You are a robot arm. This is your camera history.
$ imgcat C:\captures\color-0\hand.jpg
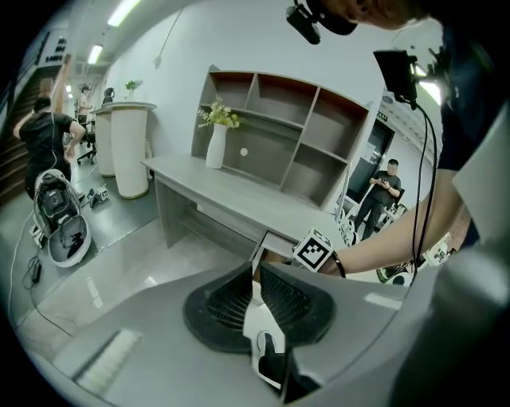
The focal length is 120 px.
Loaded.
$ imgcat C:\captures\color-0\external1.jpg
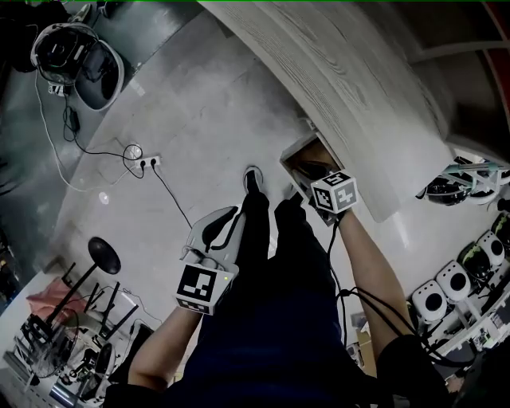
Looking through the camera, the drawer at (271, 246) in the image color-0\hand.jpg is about 14.9 in away.
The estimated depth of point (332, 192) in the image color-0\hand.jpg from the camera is 21.6 in.
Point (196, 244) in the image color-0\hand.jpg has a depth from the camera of 38.1 in.
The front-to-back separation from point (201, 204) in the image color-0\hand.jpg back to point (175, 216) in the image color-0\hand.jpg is 13.9 in.
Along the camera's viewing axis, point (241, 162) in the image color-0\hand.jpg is 29.9 in out.
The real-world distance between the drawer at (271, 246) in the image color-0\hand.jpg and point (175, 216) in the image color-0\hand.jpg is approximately 29.7 in.
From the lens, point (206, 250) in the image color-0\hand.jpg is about 38.1 in away.
